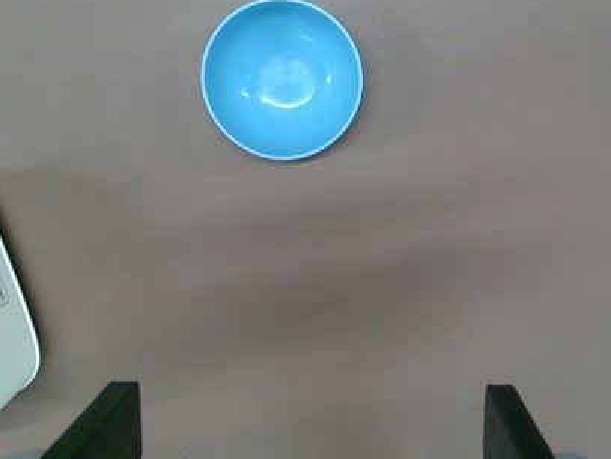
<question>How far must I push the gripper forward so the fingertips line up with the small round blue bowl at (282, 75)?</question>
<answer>37.2 centimeters more.</answer>
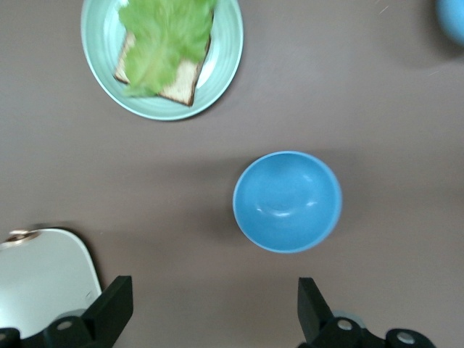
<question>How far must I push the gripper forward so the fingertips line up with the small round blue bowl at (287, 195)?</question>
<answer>23.1 centimeters more.</answer>
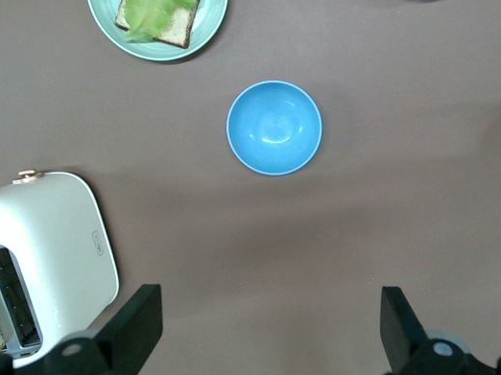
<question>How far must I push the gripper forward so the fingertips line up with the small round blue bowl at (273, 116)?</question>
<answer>40.7 centimeters more.</answer>
